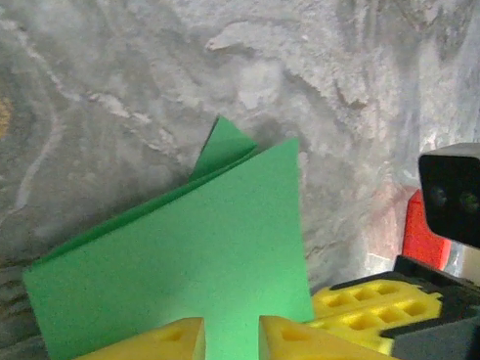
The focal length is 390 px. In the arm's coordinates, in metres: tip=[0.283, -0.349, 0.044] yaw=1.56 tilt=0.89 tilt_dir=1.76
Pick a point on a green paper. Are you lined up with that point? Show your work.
Green paper: at (191, 261)
Where the gripper would land if lowered vertically: (172, 306)
Offset right in the picture ≈ 0.008 m
Offset up in the picture ≈ 0.010 m
Picture right, in the arm's axes = (cos(yaw), sin(yaw)) = (cos(1.56), sin(1.56)) = (0.011, 1.000)
Picture up, in the arm's axes = (-sin(yaw), cos(yaw)) = (-1.000, 0.011)
Move = offset right × picture right + offset up × picture up = 0.008 × (0.011, 1.000) + 0.010 × (-1.000, 0.011) = (-0.010, 0.008) m
New position = tip + move = (0.283, -0.349) + (-0.010, 0.008) = (0.273, -0.341) m
Distance to move = √((-0.010)² + 0.008²) = 0.013 m
Lined up (within 0.02 m)? 0.013 < 0.02, so yes
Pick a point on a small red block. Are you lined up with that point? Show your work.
Small red block: at (419, 237)
Where the gripper would land if lowered vertically: (172, 306)
Offset right in the picture ≈ 0.255 m
Offset up in the picture ≈ -0.062 m, ignoring height (the point only appears above the landing spot because of the viewpoint)
Picture right, in the arm's axes = (cos(yaw), sin(yaw)) = (cos(1.56), sin(1.56)) = (0.011, 1.000)
Picture up, in the arm's axes = (-sin(yaw), cos(yaw)) = (-1.000, 0.011)
Move = offset right × picture right + offset up × picture up = 0.255 × (0.011, 1.000) + (-0.062) × (-1.000, 0.011) = (0.065, 0.254) m
New position = tip + move = (0.283, -0.349) + (0.065, 0.254) = (0.348, -0.095) m
Distance to move = √(0.065² + 0.254²) = 0.262 m
Lined up (within 0.02 m)? 0.262 ≥ 0.02, so no
